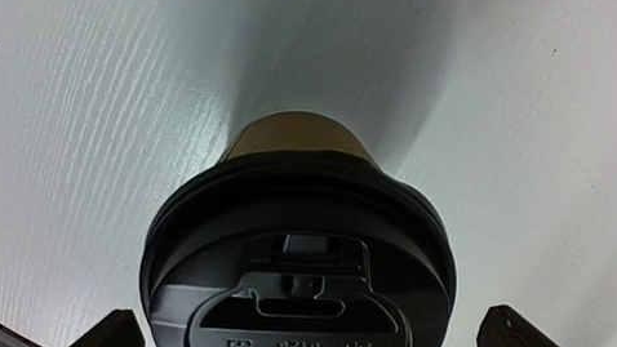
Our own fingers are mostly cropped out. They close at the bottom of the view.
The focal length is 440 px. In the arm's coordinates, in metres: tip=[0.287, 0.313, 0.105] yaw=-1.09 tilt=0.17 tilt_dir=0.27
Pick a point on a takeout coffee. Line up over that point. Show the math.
Takeout coffee: at (297, 298)
Where the gripper would land: (309, 322)
Error right in the picture ~ -0.003 m
Error up in the picture ~ 0.008 m
Picture right, in the arm's axes = (cos(yaw), sin(yaw)) = (cos(-1.09), sin(-1.09)) = (0.462, -0.887)
Picture up, in the arm's axes = (-sin(yaw), cos(yaw)) = (0.887, 0.462)
Move = error right * picture right + error up * picture up = -0.003 * (0.462, -0.887) + 0.008 * (0.887, 0.462) = (0.006, 0.006) m
New position = tip + move = (0.287, 0.313) + (0.006, 0.006) = (0.293, 0.319) m
Length of the move = sqrt(0.006**2 + 0.006**2) = 0.008 m
Lined up before moving (within 0.02 m)? 0.008 < 0.02, so yes
